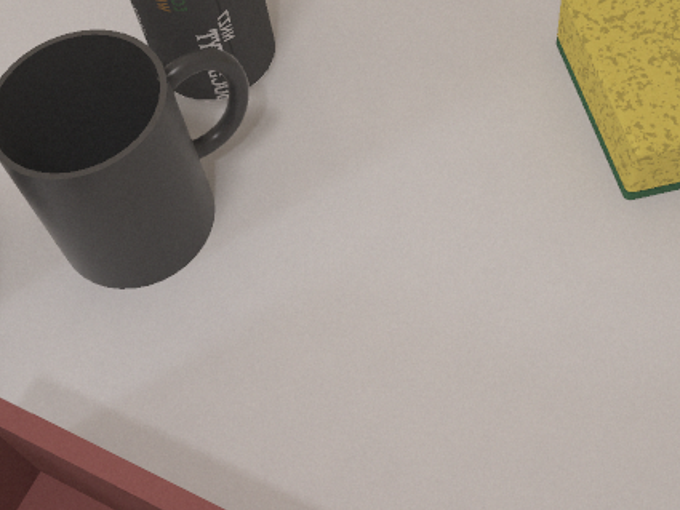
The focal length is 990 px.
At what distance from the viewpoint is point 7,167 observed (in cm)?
39.7

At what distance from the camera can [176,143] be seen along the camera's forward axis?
1.385ft

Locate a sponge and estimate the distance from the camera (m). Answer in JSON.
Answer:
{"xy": [668, 80], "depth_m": 0.451}

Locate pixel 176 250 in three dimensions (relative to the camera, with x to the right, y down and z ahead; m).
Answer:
(-0.077, -0.002, 0.461)

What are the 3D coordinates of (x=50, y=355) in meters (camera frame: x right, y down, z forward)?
(-0.136, 0.047, 0.458)

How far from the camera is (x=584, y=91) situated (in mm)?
487

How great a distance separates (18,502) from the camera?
0.419 metres

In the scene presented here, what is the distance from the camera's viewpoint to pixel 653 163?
442 mm

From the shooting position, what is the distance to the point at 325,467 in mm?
419

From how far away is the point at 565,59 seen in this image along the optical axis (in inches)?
19.92

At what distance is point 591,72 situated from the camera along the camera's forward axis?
469mm

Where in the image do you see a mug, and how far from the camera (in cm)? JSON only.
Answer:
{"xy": [93, 119], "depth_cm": 47.5}
